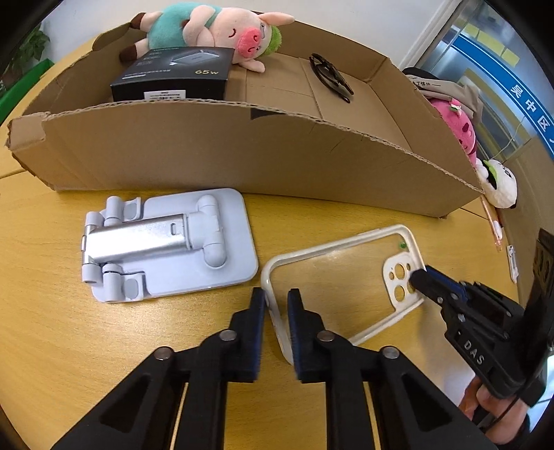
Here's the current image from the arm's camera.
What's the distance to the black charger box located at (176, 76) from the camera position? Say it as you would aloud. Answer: Eleven centimetres
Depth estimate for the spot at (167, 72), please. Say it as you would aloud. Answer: Eleven centimetres
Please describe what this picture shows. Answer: Black grippers are positioned around a white rounded frame on a wooden table, next to a light grey folding stand and an open cardboard box containing plush toys, a black box and a black cable.
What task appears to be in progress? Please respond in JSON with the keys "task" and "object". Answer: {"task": "handling an object on a table with grippers", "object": "white rounded frame"}
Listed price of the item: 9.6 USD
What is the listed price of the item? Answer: The listed price of the item is 9.6 USD.
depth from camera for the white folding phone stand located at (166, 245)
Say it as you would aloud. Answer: Ten centimetres
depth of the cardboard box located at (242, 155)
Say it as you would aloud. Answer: Ten centimetres
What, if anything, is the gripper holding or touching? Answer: A white rounded rectangular frame
